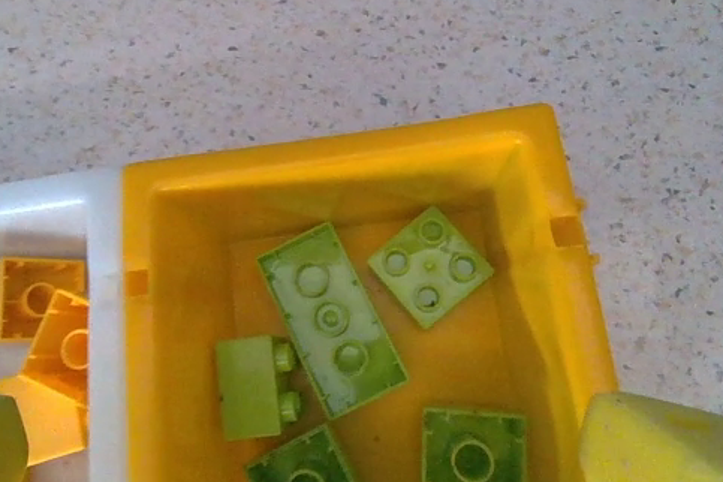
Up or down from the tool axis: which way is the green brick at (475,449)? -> Down
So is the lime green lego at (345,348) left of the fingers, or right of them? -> Right
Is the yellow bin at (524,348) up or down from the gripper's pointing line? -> Down
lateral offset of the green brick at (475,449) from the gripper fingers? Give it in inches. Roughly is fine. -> Right 2 in
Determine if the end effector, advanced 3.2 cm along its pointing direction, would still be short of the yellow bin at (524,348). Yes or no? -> Yes
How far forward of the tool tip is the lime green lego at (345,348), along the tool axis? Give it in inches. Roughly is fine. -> 4 in
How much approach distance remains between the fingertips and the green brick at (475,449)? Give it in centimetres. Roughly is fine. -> 7 cm
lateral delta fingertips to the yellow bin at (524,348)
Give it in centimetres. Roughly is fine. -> Right 7 cm
